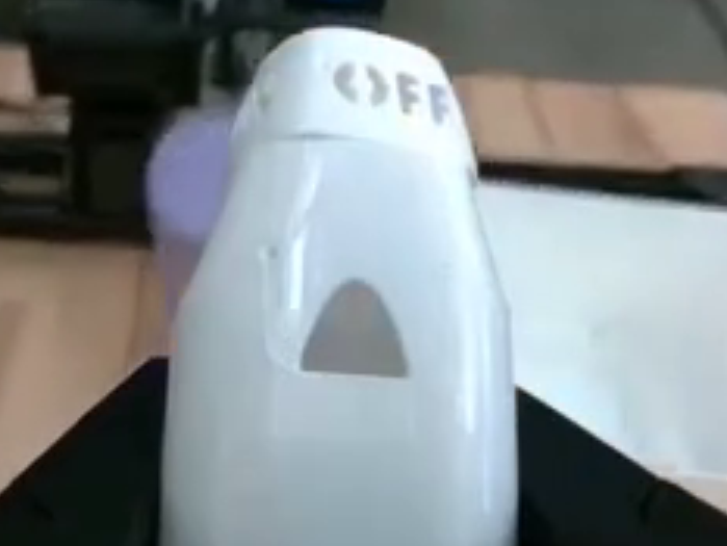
Question: What distance separates the point at 313,226 from the camera (millimeters)? Leave out the unit.
Answer: 74

Question: Tell me the distance between the camera and the point at 522,57. Use millimeters. Leave out the unit.
Answer: 2324

Question: What distance is the point at 413,354 from the camera at (millimeters)? Leave out the unit.
Answer: 72

Question: Is it the case that the point at 429,503 is closer to the camera than the point at 76,322? (yes/no)
Answer: yes

Question: Depth check: which is nearer the camera, the point at 603,63 or the point at 432,191?
Answer: point at 432,191

Question: Estimate how far the point at 313,226 lies from the point at 413,354 in the physical scene. Use millimeters. Leave out the unit.
Answer: 12

Question: Between the point at 76,322 and the point at 603,63, what's the distance (millimeters)? Leave out the unit.
Answer: 2031

